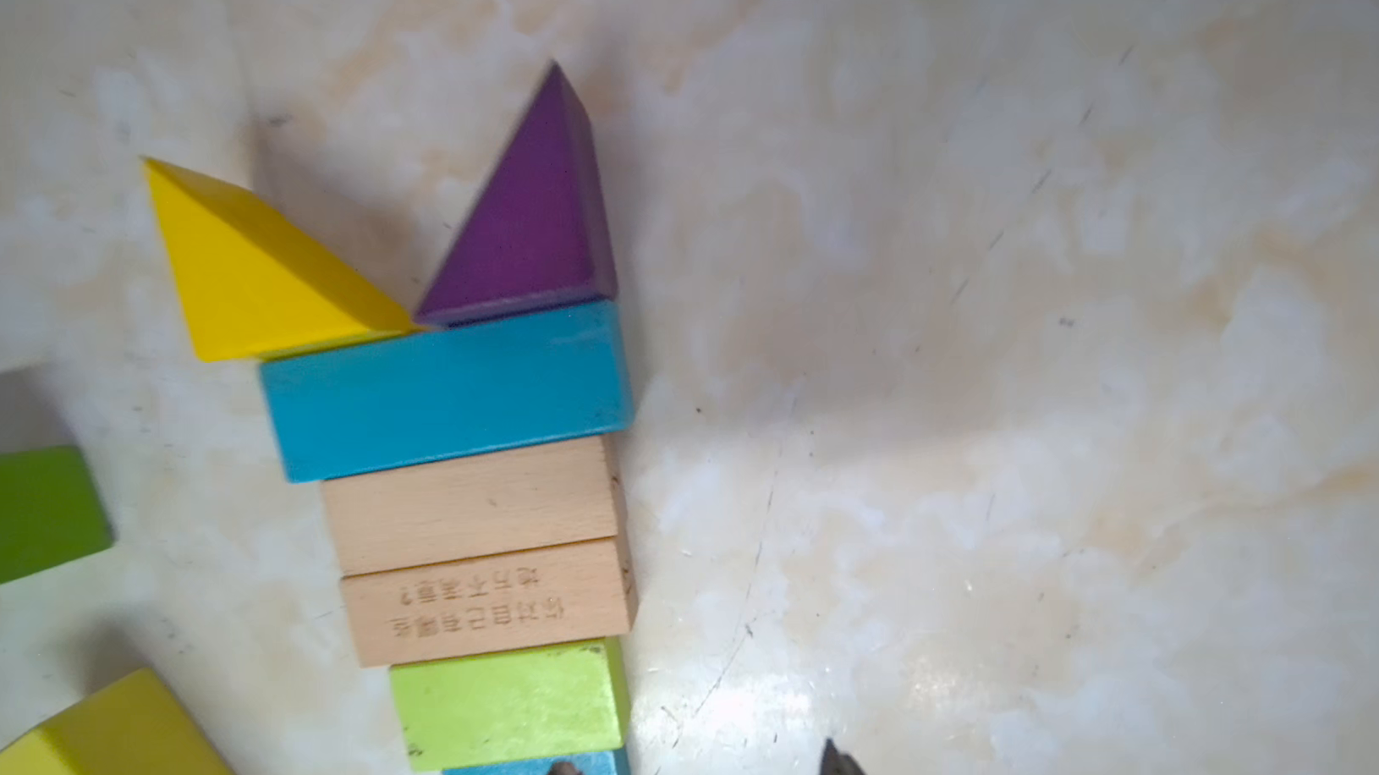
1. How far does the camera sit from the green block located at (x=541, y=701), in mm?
approximately 152 mm
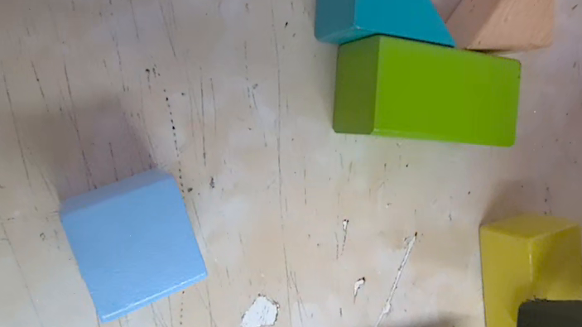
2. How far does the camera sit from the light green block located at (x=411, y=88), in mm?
approximately 181 mm
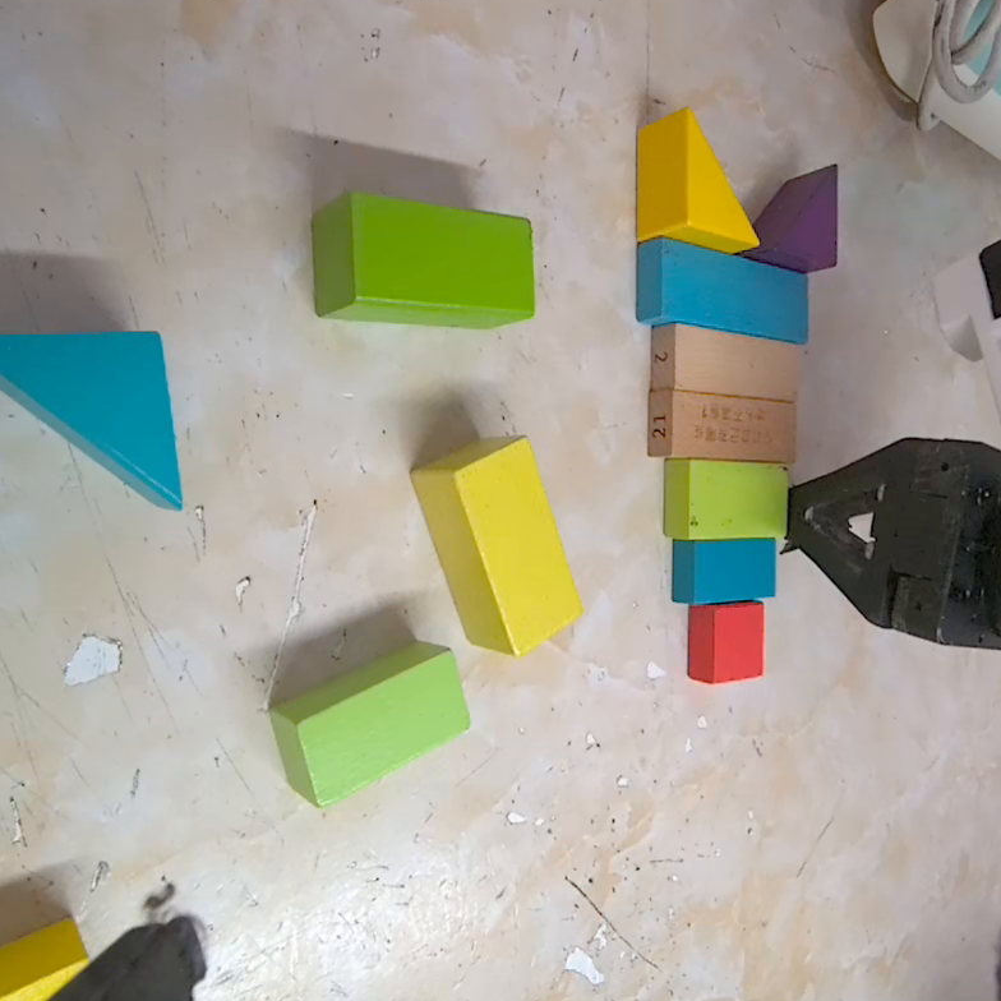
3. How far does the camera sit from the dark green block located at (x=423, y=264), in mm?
approximately 248 mm
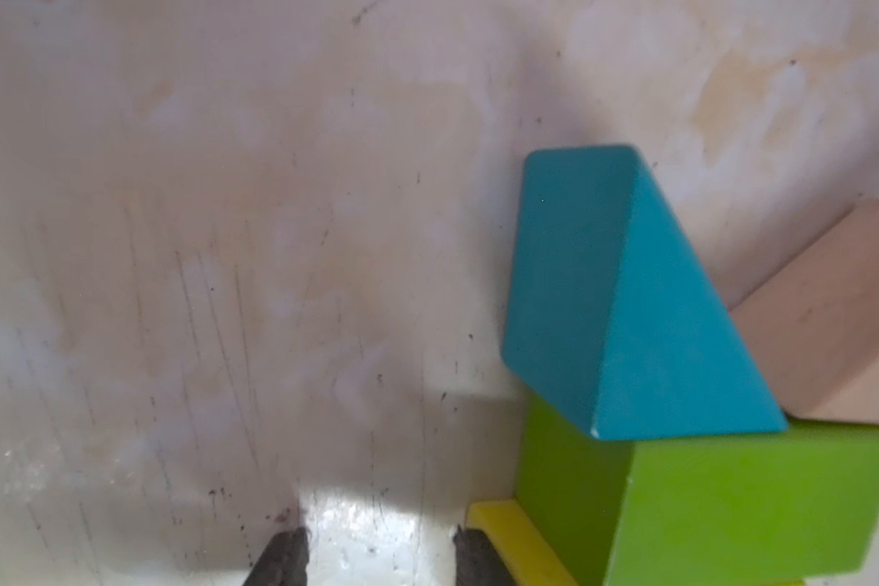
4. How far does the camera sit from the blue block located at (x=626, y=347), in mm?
approximately 72 mm
